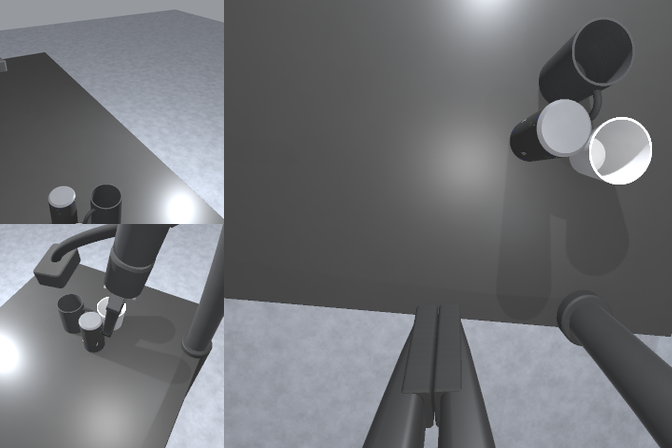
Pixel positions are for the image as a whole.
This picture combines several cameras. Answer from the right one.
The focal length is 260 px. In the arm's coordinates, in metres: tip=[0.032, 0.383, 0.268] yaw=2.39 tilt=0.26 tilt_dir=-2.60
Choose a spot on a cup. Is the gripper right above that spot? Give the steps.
Cup: at (615, 152)
Spot straight below the gripper: (438, 214)
Offset right in the picture ~ 0.281 m
Offset up in the picture ~ 0.087 m
Picture right, in the arm's axes = (cos(yaw), sin(yaw)) = (cos(2.39), sin(2.39)) = (-0.731, 0.683)
Picture up, in the arm's axes = (-sin(yaw), cos(yaw)) = (-0.683, -0.731)
Move = offset right * picture right + offset up * picture up = 0.281 * (-0.731, 0.683) + 0.087 * (-0.683, -0.731) = (-0.265, 0.128) m
Target = tip + move = (0.032, 0.383) + (-0.265, 0.128) = (-0.233, 0.511) m
Distance to move = sqrt((-0.265)**2 + 0.128**2) = 0.294 m
Lined up (within 0.02 m)? 0.294 >= 0.02, so no
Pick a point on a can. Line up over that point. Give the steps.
Can: at (552, 132)
Spot straight below the gripper: (438, 214)
Offset right in the picture ~ 0.134 m
Offset up in the picture ~ 0.106 m
Picture right, in the arm's axes = (cos(yaw), sin(yaw)) = (cos(2.39), sin(2.39)) = (-0.731, 0.683)
Picture up, in the arm's axes = (-sin(yaw), cos(yaw)) = (-0.683, -0.731)
Move = offset right * picture right + offset up * picture up = 0.134 * (-0.731, 0.683) + 0.106 * (-0.683, -0.731) = (-0.170, 0.014) m
Target = tip + move = (0.032, 0.383) + (-0.170, 0.014) = (-0.138, 0.397) m
Distance to move = sqrt((-0.170)**2 + 0.014**2) = 0.171 m
Lined up before moving (within 0.02 m)? 0.171 >= 0.02, so no
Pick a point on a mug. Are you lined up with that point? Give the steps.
Mug: at (594, 59)
Spot straight below the gripper: (438, 214)
Offset right in the picture ~ 0.238 m
Offset up in the picture ~ 0.224 m
Picture right, in the arm's axes = (cos(yaw), sin(yaw)) = (cos(2.39), sin(2.39)) = (-0.731, 0.683)
Picture up, in the arm's axes = (-sin(yaw), cos(yaw)) = (-0.683, -0.731)
Move = offset right * picture right + offset up * picture up = 0.238 * (-0.731, 0.683) + 0.224 * (-0.683, -0.731) = (-0.327, -0.001) m
Target = tip + move = (0.032, 0.383) + (-0.327, -0.001) = (-0.295, 0.382) m
Distance to move = sqrt((-0.327)**2 + (-0.001)**2) = 0.327 m
Lined up (within 0.02 m)? 0.327 >= 0.02, so no
